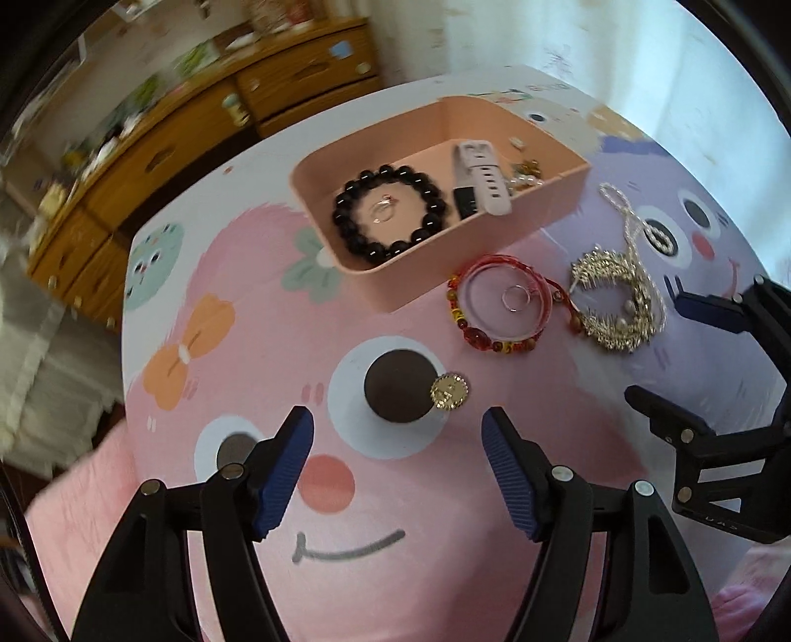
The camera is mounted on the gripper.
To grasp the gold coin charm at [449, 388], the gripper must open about 0.020m.
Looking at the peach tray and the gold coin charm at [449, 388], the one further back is the peach tray.
